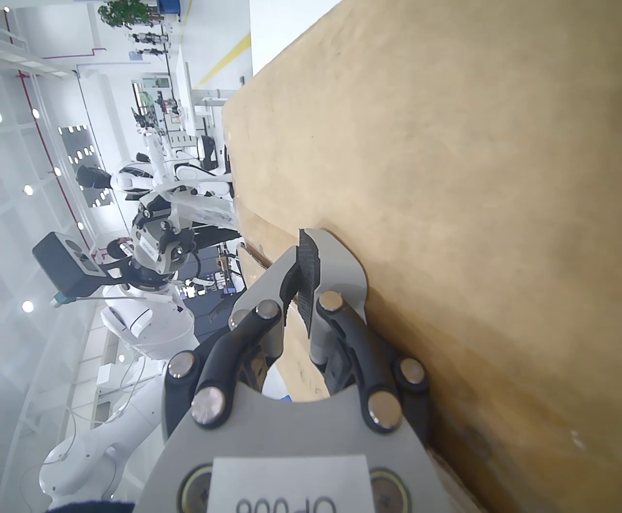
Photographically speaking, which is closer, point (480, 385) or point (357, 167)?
point (480, 385)

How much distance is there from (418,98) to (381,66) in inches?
0.73

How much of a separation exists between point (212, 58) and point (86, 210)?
5301 millimetres

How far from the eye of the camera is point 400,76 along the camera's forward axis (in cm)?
6.5

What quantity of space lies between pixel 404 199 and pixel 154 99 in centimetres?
743.7

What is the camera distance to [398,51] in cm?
6.4

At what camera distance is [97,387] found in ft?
13.700

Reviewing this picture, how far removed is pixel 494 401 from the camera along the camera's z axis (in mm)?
61

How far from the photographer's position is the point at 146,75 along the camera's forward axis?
531.7 cm

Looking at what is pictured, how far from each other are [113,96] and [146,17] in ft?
6.491

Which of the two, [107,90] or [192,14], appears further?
[107,90]

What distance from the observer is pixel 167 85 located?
5.512 m

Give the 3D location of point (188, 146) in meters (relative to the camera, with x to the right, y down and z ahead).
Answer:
(-1.970, -1.806, 4.074)

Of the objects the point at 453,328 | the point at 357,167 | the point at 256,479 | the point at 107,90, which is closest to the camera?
the point at 256,479

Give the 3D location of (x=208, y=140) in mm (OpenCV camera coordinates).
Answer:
(-1642, -1936, 4138)

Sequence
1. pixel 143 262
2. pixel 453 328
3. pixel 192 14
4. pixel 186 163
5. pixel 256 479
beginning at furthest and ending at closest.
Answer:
1. pixel 192 14
2. pixel 186 163
3. pixel 143 262
4. pixel 453 328
5. pixel 256 479

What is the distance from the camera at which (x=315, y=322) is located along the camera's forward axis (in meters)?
0.088

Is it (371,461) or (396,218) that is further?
(396,218)

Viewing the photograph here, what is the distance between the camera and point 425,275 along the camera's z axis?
0.074 m

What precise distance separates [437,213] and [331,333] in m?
0.052

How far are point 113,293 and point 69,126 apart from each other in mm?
7572

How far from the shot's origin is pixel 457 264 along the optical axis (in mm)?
64

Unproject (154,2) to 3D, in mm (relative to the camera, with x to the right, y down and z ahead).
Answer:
(-2736, -4701, 3980)
